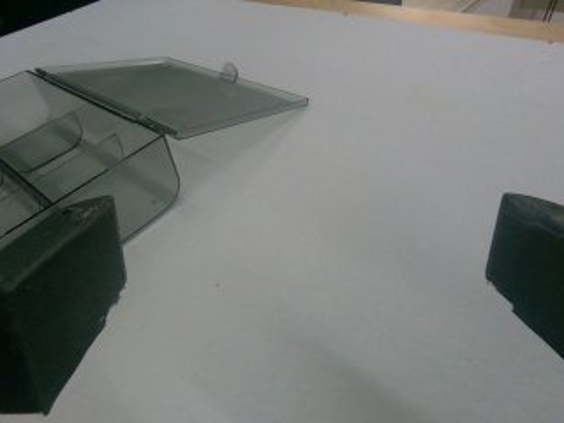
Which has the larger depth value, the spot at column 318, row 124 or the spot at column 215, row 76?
spot at column 215, row 76
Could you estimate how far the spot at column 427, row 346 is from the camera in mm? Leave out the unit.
153
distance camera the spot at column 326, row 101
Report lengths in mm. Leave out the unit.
295
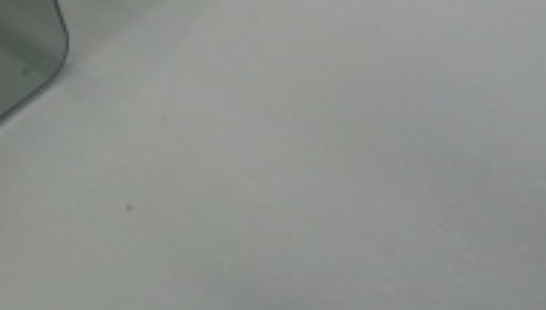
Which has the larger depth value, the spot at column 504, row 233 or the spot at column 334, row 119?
spot at column 334, row 119
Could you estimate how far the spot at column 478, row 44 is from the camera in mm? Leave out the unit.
220
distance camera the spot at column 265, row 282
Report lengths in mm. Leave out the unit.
166
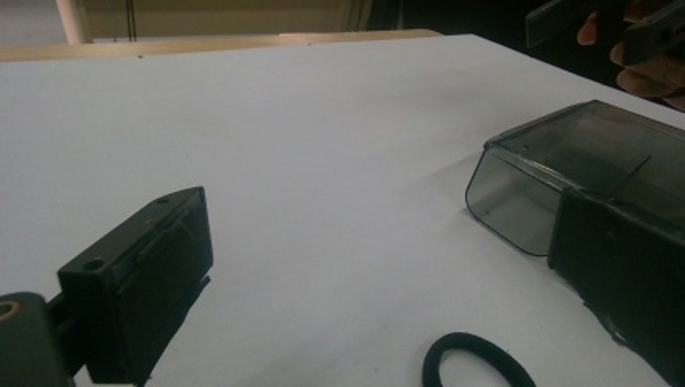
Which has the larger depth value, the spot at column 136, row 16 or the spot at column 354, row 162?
spot at column 136, row 16
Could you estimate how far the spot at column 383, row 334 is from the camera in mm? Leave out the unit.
145
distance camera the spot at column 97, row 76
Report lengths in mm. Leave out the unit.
286
